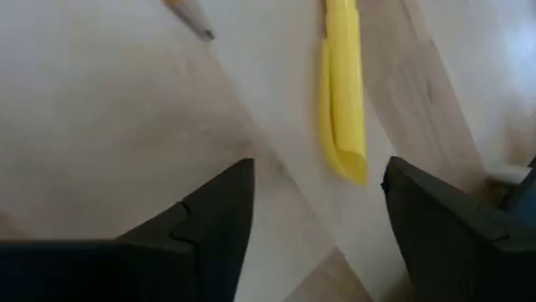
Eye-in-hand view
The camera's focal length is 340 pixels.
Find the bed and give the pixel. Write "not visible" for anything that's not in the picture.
not visible
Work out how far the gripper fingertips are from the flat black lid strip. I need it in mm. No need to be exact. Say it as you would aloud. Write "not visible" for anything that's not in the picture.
not visible
How far would my fingertips travel in a straight line to get to the yellow pen in mm? No need to be exact. Say it as you would aloud. Write "not visible" for anything that's not in the picture.
Forty millimetres.
